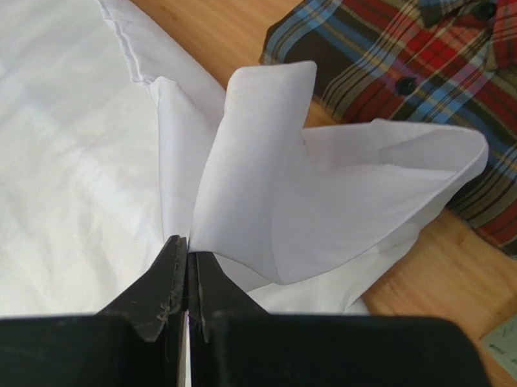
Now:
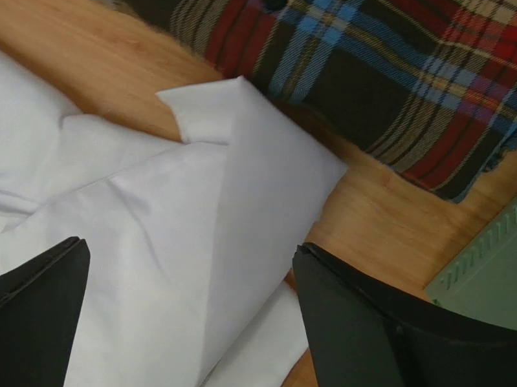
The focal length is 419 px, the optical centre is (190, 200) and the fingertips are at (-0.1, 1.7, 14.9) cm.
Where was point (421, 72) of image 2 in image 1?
[503, 156]
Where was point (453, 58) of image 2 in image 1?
out of view
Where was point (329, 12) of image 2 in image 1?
[442, 103]
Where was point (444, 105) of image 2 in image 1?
out of view
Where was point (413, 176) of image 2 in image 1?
[485, 232]
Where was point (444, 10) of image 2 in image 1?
out of view
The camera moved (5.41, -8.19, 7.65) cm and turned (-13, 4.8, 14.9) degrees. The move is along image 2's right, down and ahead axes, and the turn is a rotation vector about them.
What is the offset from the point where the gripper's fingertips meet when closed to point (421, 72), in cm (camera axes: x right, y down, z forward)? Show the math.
Same point in image 1: (503, 156)
Lens distortion: small
Without the rotation = (503, 156) rotated by (13, -4.8, -14.9) degrees = (437, -16)
Parallax in y = -16 - 72 = -88 px
Pixels from centre = -16 - 200 = -216 px
Depth = (focal length · move down - pixels from centre · move ahead) / parallax = (419 · (-8.19) - (-216) · 7.65) / (-88) = (-3431.61 - (-1652.4)) / (-88) = -1779.21 / (-88) = 20.2 cm
Right of the camera ≈ 11.3 cm
Down from the camera ≈ -6.3 cm
From the fingertips = (right, down, depth) - fingertips = (11.3, -6.3, 20.2) - (-0.1, 1.7, 14.9) = (11.4, -8.0, 5.3) cm
Would the fingertips close on that exact spot? no
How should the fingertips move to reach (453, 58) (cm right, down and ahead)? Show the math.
Same point in image 1: out of view, so can't triangulate
Depth ≈ 20.1 cm
Right of the camera ≈ 12.8 cm
Down from the camera ≈ -6.9 cm
From the fingertips = (right, down, depth) - fingertips = (12.8, -6.9, 20.1) - (-0.1, 1.7, 14.9) = (12.9, -8.6, 5.2) cm
Would the fingertips close on that exact spot? no
